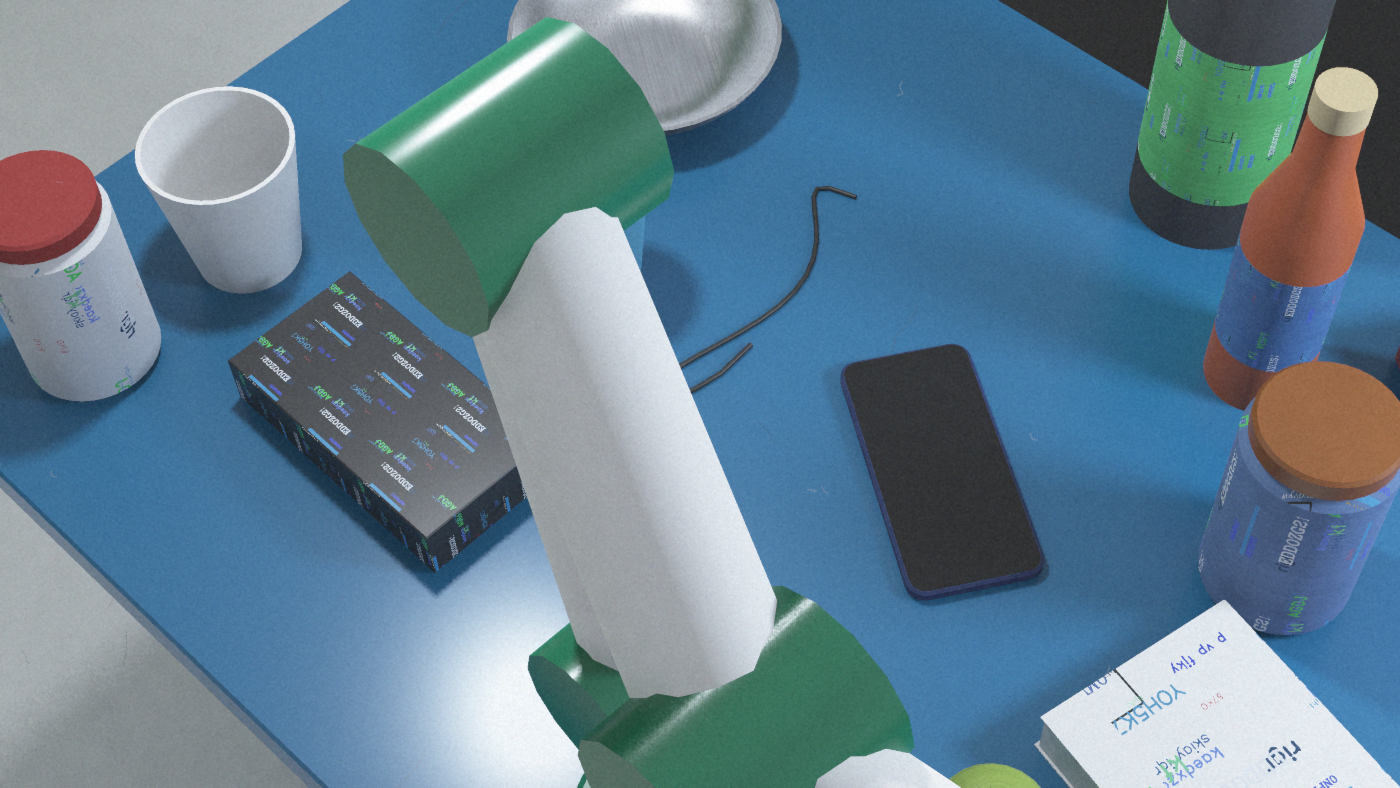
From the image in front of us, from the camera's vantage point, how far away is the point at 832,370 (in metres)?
1.200

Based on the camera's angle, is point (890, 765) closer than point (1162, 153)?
Yes

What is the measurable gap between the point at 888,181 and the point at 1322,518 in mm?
393

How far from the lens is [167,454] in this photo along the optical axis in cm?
117.8

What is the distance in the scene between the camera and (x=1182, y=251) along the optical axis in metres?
1.244

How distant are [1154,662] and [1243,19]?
34.2 centimetres

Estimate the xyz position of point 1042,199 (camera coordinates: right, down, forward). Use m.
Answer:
(0.211, -0.120, 1.272)

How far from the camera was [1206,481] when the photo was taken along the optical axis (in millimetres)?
1148

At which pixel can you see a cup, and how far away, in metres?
[222, 164], 1.248 metres

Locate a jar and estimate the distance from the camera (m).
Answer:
(70, 280), 1.114 m

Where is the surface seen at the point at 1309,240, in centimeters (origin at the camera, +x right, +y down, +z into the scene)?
(31.1, -7.8, 105.6)

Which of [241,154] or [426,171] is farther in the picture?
[241,154]

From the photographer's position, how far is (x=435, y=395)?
1153mm

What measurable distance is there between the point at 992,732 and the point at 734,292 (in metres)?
0.319

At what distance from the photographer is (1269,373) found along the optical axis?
1.143m

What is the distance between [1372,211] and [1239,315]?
48.2cm

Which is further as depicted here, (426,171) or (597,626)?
(597,626)

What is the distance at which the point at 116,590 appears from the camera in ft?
3.718

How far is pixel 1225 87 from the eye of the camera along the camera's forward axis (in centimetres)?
113.6
